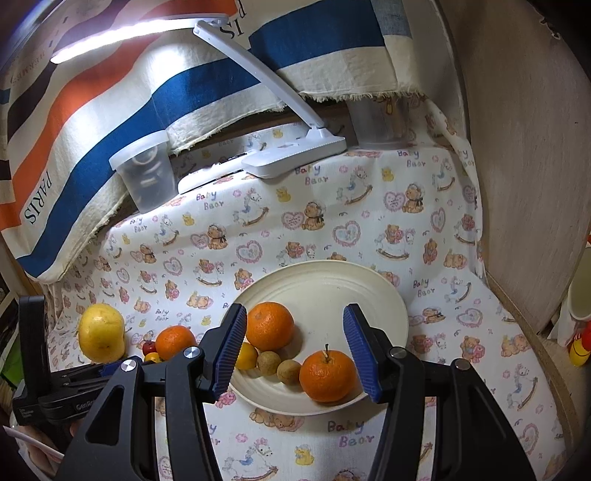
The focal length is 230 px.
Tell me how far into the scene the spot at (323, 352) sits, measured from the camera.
Roughly 6.6 inches

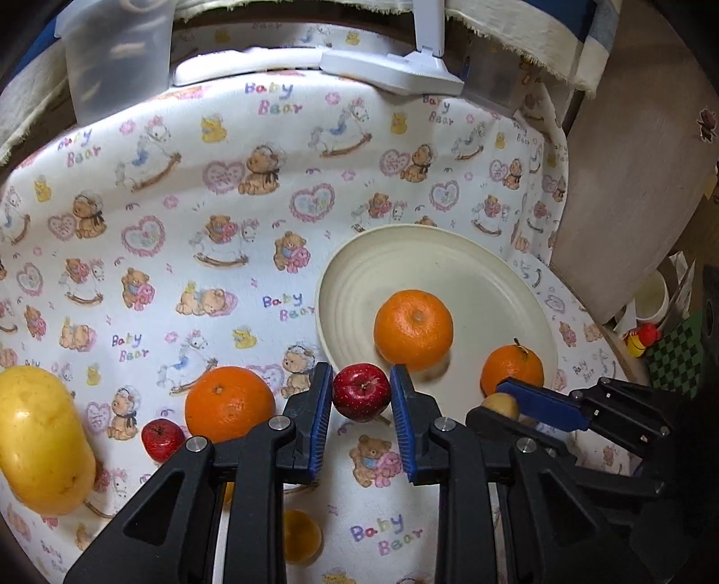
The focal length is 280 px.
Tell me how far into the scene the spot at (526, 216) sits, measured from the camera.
Roughly 12.3 inches

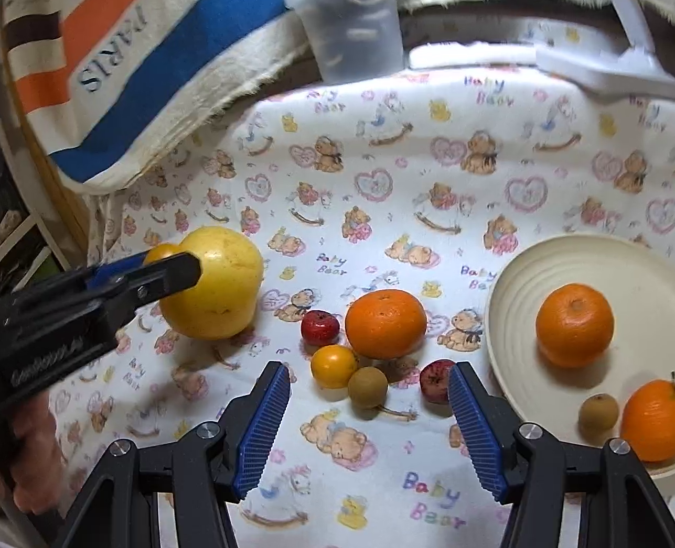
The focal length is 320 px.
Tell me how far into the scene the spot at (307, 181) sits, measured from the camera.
Roughly 12.0 inches

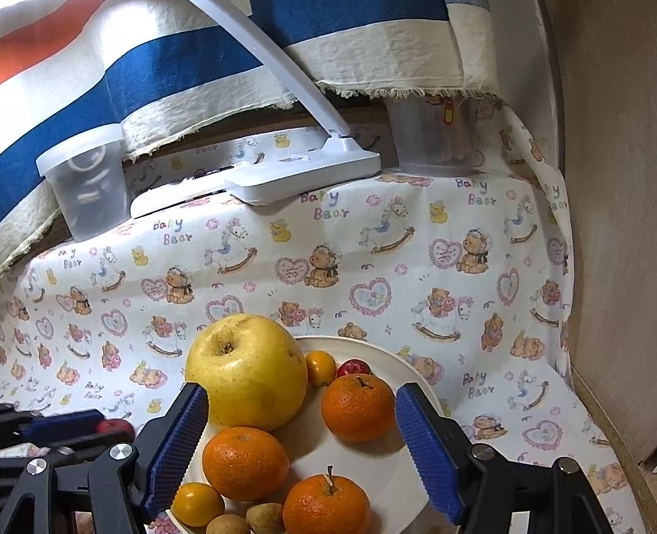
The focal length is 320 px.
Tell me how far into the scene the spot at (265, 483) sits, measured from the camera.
Roughly 5.5 inches

